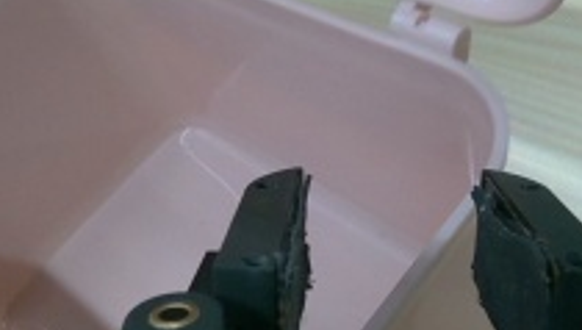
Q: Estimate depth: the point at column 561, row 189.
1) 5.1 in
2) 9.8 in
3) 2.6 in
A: 2
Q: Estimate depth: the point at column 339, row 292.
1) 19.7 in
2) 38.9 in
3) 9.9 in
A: 3
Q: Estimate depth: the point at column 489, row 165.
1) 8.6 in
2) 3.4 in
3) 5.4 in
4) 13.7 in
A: 3
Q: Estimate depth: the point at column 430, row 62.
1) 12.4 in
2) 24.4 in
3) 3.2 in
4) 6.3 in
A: 4
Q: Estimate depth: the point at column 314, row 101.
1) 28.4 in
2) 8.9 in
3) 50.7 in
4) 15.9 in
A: 2
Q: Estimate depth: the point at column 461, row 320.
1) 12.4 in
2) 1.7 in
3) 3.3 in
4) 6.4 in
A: 4
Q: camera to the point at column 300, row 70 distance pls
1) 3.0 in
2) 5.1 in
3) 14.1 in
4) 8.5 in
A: 4
